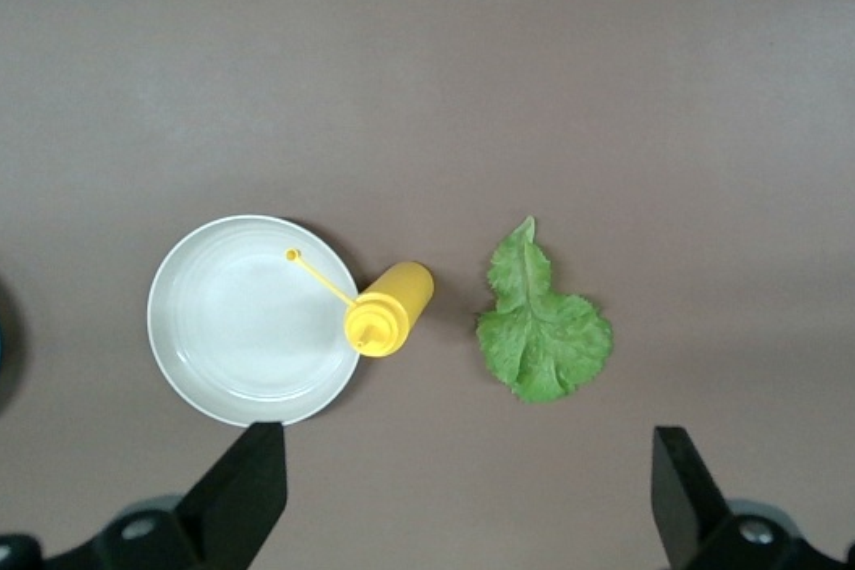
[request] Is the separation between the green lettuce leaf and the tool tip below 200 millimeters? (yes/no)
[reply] no
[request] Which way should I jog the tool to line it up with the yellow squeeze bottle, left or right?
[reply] For the yellow squeeze bottle, it's left.
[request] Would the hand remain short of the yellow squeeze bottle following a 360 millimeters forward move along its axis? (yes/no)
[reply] no
